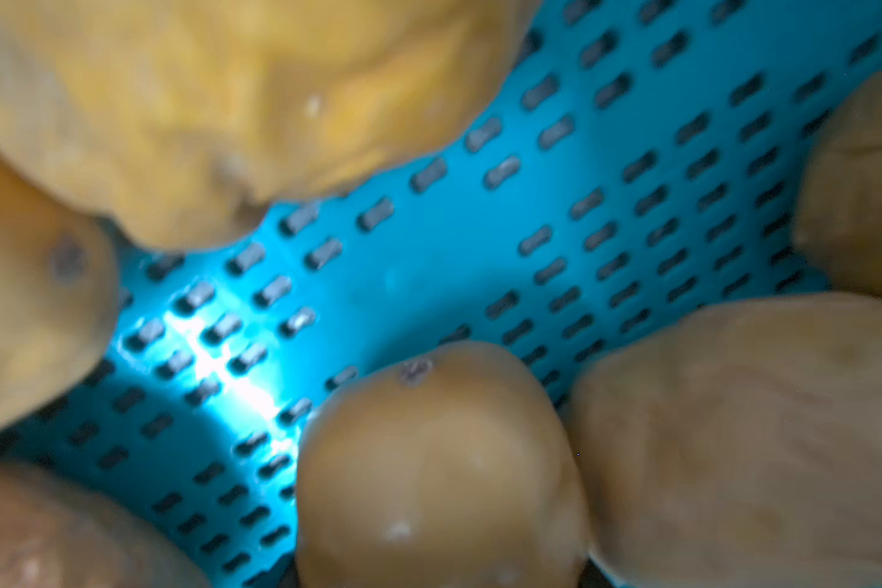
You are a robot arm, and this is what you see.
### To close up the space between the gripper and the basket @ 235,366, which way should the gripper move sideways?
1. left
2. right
1

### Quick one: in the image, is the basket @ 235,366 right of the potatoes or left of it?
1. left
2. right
1

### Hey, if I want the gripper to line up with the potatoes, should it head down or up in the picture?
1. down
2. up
2

